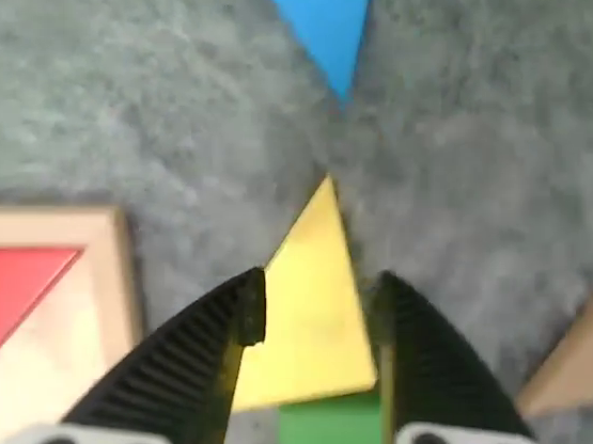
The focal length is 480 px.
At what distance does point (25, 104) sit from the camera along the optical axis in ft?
0.455

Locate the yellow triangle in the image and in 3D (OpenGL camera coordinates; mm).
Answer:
[310, 315], at (4, -29, -148)

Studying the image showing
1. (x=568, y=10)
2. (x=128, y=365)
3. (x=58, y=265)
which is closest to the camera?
(x=128, y=365)

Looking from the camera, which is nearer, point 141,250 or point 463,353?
point 463,353

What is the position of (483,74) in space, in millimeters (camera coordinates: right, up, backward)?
(50, 39, -127)

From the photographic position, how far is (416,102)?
0.428 ft

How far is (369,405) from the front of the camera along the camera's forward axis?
15.4cm

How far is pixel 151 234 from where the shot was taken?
15.0cm

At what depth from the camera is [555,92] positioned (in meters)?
0.127

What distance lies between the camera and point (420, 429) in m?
0.076

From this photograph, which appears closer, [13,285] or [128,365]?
[128,365]

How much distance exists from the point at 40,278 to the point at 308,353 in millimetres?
84

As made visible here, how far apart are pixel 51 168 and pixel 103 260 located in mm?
32

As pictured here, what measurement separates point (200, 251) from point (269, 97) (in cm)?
5.2

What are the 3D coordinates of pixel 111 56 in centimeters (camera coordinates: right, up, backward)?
(-5.1, 4.6, -13.2)

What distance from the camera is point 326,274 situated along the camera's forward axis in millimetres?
144

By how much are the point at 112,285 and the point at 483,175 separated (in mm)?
114

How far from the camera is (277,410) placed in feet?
0.547
